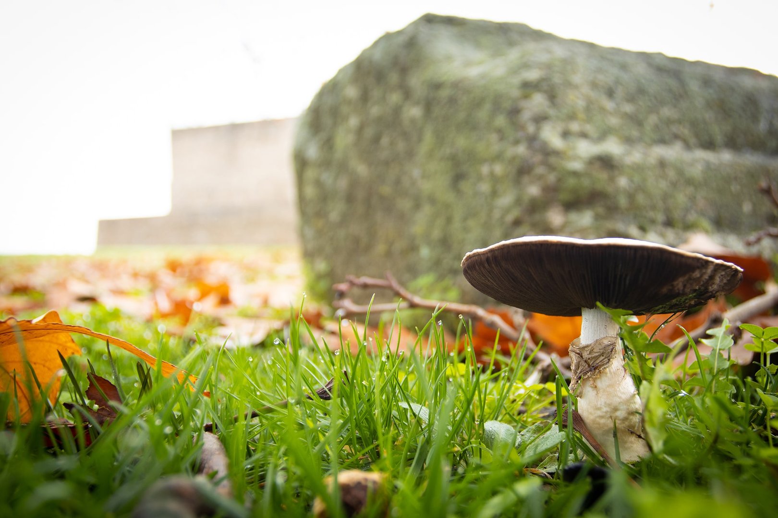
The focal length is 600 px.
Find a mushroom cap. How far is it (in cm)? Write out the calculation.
Location: (595, 275)
Opposite edges: (462, 270), (740, 279)
Span in the image = √((740 - 462)² + (279 - 270)²) = 278 px
Physical span ≈ 9.0 cm
Depth = focal length × physical span / span in the image = 600 × 9.0 / 278 = 19.4 cm
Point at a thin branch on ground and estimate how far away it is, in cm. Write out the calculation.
Location: (430, 304)
Opposite edges: (334, 286), (565, 365)
Span in the image = √((565 - 334)² + (365 - 286)²) = 244 px
Physical span ≈ 14.0 cm
Depth = focal length × physical span / span in the image = 600 × 14.0 / 244 = 34.4 cm
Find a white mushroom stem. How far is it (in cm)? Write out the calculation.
Location: (606, 387)
Opposite edges: (586, 308), (626, 460)
Span in the image = √((626 - 586)² + (460 - 308)²) = 157 px
Physical span ≈ 5.5 cm
Depth = focal length × physical span / span in the image = 600 × 5.5 / 157 = 21.0 cm
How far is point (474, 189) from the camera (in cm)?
43.1
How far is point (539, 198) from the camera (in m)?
0.384
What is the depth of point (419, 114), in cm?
49.6
